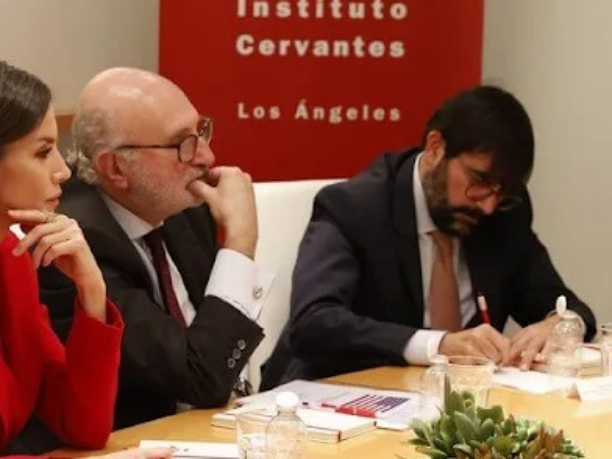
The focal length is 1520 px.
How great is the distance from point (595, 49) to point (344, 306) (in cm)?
211

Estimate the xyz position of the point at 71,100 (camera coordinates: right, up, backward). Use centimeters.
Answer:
(-80, 44, -514)

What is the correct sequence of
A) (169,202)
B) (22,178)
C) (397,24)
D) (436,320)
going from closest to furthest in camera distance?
(22,178) < (169,202) < (436,320) < (397,24)

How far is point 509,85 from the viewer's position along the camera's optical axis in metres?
5.38

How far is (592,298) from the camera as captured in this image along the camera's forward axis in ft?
17.9

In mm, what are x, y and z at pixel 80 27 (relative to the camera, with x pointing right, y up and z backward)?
(-774, 694, -5171)

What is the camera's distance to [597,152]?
17.5ft

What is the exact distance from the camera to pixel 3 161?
7.99 feet

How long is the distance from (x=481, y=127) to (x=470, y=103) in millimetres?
66

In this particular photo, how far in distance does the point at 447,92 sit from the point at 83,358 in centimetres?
242

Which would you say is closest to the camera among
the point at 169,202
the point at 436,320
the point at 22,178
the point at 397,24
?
the point at 22,178

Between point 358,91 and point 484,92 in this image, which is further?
point 358,91

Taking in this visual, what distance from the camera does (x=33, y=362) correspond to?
102 inches

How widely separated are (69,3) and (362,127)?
43.8 inches

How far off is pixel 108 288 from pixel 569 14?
282cm

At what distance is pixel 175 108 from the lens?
10.3 feet

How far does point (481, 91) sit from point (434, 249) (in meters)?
0.42

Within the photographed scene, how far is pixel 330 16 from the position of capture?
475cm

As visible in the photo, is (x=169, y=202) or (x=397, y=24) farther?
(x=397, y=24)

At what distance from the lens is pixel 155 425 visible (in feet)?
8.92

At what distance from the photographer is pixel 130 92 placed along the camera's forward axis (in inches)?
123

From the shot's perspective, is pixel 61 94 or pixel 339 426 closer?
pixel 339 426

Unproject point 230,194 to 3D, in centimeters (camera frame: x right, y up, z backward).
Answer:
(-16, 8, -325)
